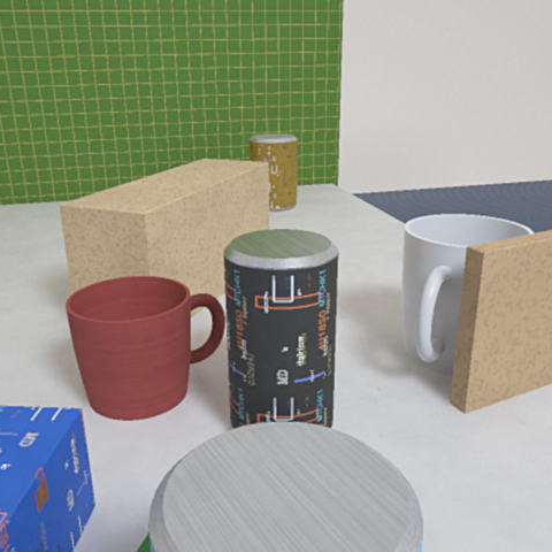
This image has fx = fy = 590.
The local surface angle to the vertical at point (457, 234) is 1°.
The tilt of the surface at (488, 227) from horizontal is 90°.
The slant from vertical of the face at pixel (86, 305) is 2°.
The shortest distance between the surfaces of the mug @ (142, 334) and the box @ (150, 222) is 3 cm.
